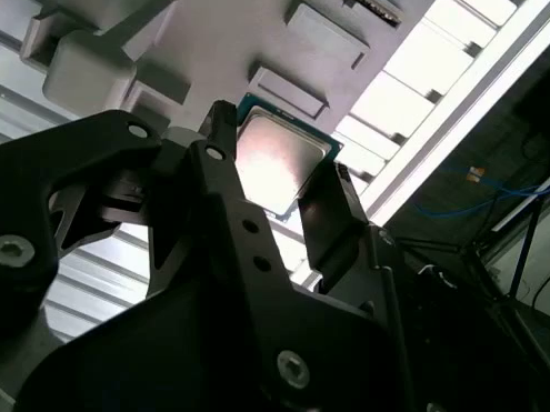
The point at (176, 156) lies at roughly 113 mm from the camera.
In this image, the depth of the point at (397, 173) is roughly 360 mm.
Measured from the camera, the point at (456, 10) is 291 mm away.
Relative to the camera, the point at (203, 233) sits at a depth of 89 mm.
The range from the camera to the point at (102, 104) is 169 mm.
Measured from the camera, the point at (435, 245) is 1454 mm away.
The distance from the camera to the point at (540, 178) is 1308 mm.
